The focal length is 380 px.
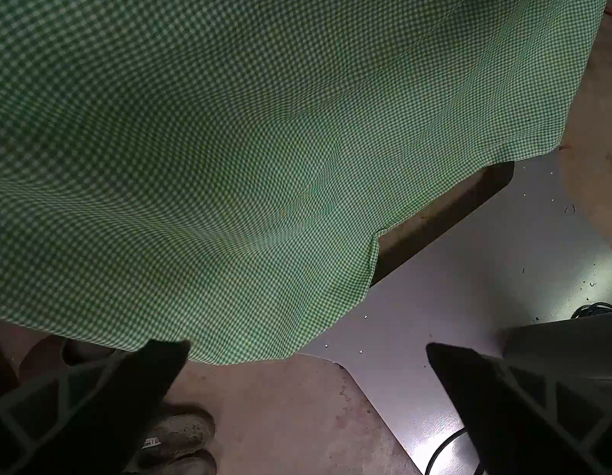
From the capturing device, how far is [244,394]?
0.676 m

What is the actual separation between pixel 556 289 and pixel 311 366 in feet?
1.539

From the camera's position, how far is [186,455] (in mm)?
617

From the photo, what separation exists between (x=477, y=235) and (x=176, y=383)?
626 mm

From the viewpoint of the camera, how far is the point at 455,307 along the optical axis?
62.7 cm

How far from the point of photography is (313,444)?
0.648 metres

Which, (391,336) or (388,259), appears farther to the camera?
(388,259)

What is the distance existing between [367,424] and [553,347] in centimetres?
34.8

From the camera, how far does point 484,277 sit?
640 millimetres

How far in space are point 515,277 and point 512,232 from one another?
0.275 feet

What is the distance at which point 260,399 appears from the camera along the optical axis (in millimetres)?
672

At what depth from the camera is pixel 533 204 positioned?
26.70 inches

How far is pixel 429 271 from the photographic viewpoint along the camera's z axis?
645 millimetres

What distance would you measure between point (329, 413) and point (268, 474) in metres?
0.158

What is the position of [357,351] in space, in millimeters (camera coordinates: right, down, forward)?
(86, 188, 609)

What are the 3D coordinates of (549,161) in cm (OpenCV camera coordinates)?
(48.6, -15.3, 70.3)

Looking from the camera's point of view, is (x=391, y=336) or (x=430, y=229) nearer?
(x=391, y=336)

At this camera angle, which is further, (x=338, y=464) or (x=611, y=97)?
(x=611, y=97)

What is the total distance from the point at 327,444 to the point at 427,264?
373mm

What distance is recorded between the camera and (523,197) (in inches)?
26.85

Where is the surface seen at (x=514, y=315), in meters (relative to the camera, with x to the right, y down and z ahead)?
(0.364, 0.135, 0.620)
